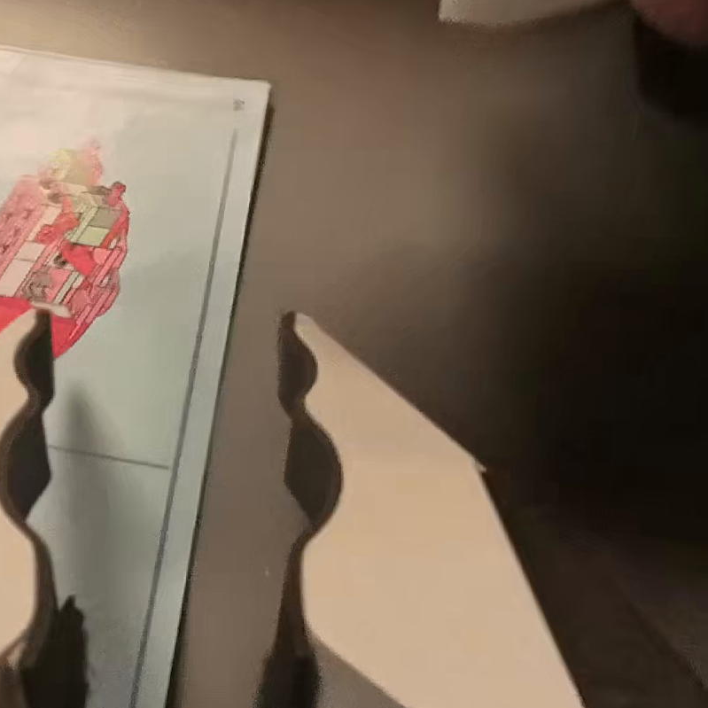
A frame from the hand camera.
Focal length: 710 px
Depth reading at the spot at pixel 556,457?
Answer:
around 17.6 cm
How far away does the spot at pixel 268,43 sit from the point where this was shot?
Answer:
around 18.1 cm
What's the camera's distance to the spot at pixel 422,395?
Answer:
around 17.3 cm
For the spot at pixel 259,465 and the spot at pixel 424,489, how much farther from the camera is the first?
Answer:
around 6.7 cm
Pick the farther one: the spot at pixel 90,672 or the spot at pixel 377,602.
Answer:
the spot at pixel 90,672
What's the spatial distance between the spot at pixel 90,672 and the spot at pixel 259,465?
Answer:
around 5.9 cm
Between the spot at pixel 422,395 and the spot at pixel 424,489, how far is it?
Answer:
around 7.8 cm
